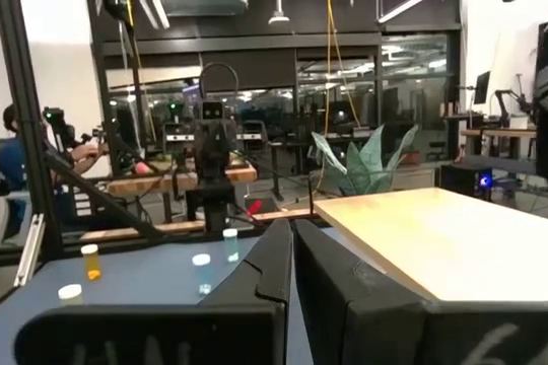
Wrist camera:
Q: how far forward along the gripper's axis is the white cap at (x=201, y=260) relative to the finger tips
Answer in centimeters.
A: Approximately 34.3 cm.
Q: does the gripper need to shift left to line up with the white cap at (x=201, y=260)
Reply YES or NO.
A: YES
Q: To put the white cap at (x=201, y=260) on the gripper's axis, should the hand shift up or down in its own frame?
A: Down.
